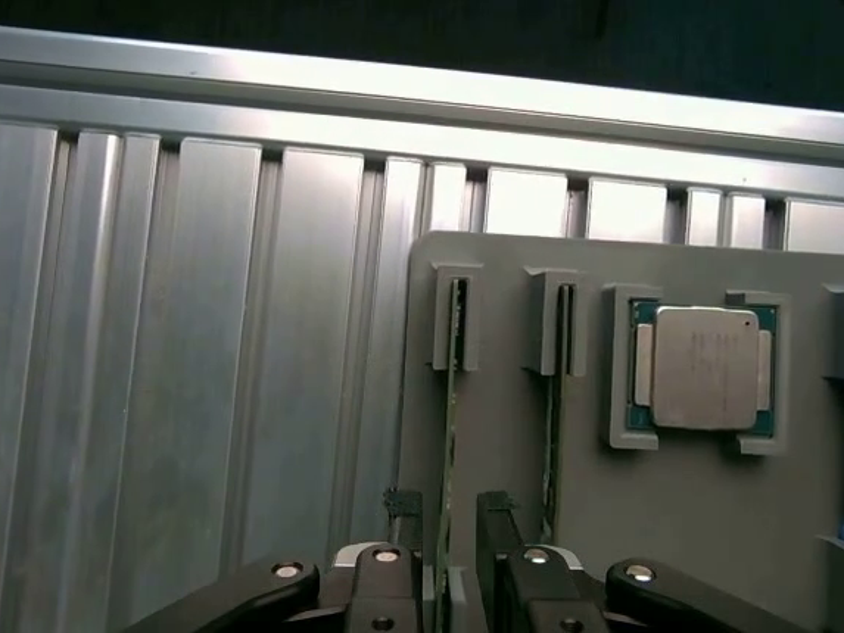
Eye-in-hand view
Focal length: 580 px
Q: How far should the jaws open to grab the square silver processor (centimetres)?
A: 3.7 cm
